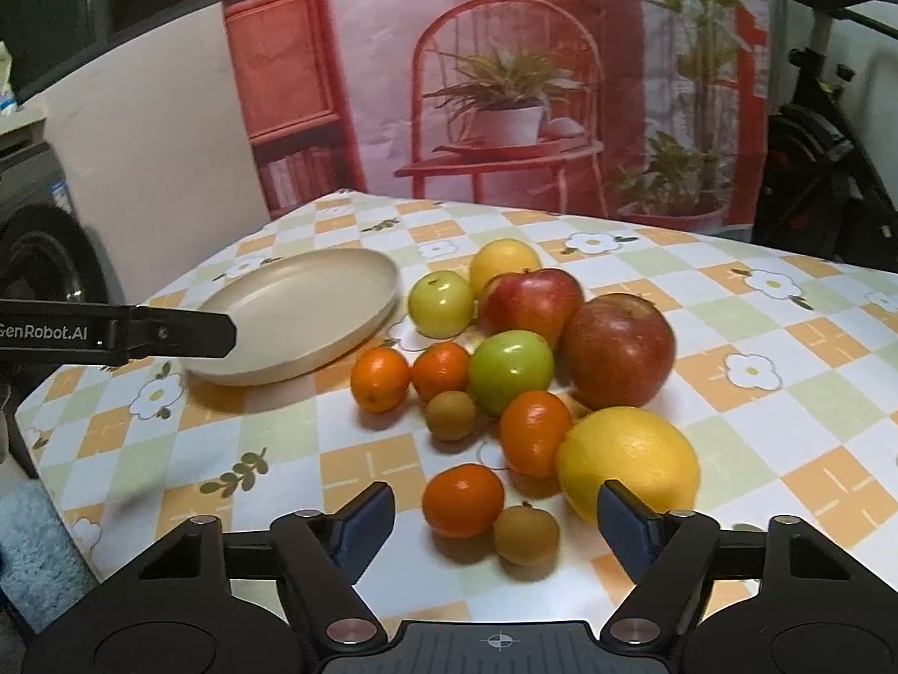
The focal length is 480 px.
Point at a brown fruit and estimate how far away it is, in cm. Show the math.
Location: (527, 534)
Edges: (493, 530), (560, 539)
Size in the image = √((560 - 493)² + (539 - 530)²) = 68 px
Real size ≈ 2.8 cm
Distance = focal length × real size / size in the image = 480 × 2.8 / 68 = 19.8 cm
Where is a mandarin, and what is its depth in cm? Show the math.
Location: (463, 501)
Edges: (421, 503), (505, 500)
Size in the image = √((505 - 421)² + (503 - 500)²) = 84 px
Real size ≈ 3.6 cm
Distance = focal length × real size / size in the image = 480 × 3.6 / 84 = 20.6 cm
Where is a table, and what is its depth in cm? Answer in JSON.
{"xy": [840, 378], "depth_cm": 26.5}
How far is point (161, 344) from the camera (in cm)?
15.4
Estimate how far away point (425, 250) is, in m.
0.47
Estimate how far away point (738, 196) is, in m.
1.12
